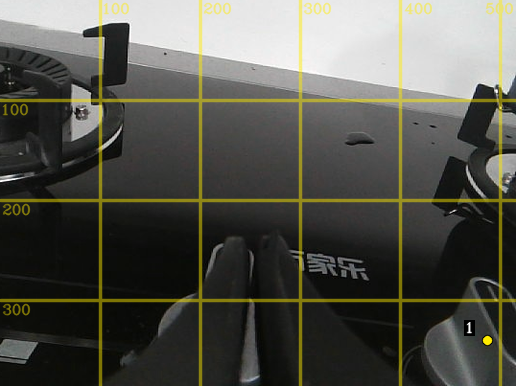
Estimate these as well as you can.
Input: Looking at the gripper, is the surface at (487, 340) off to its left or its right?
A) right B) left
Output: A) right
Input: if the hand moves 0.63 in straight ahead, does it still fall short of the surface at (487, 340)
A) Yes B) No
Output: A) Yes
